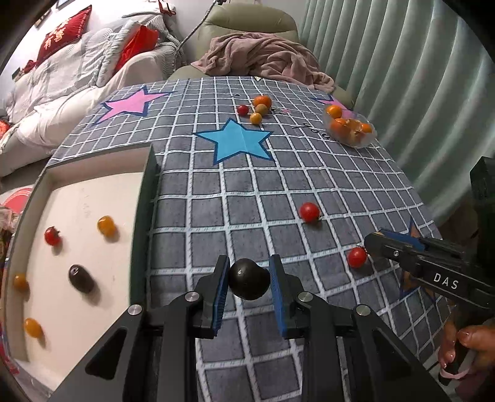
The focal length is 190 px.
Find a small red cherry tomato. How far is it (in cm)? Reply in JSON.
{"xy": [358, 256], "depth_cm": 16.8}
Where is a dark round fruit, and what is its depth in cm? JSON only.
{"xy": [248, 280], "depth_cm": 10.6}
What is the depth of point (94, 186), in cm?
19.2
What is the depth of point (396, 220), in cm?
23.5
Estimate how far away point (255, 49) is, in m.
0.694
